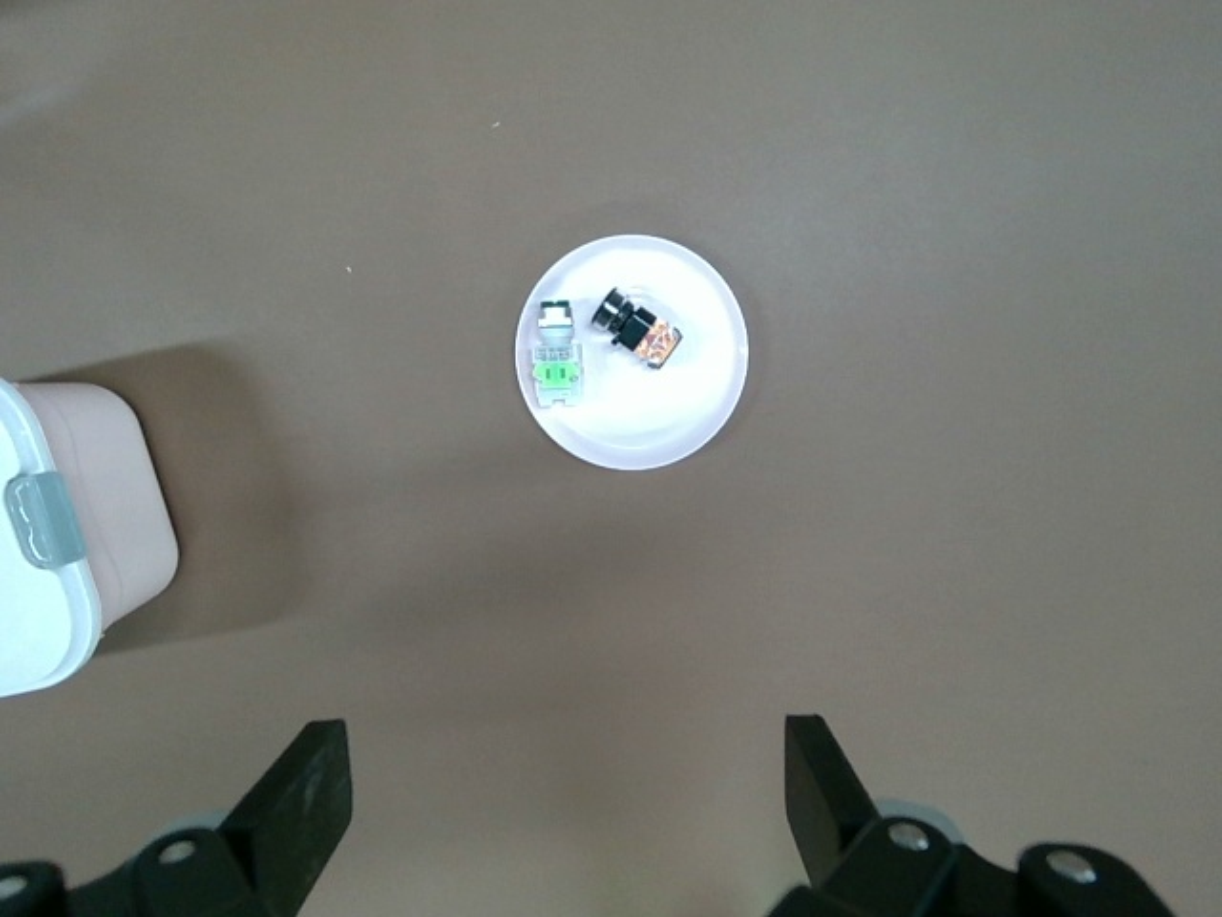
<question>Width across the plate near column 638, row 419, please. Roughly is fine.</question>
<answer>About 18 centimetres</answer>
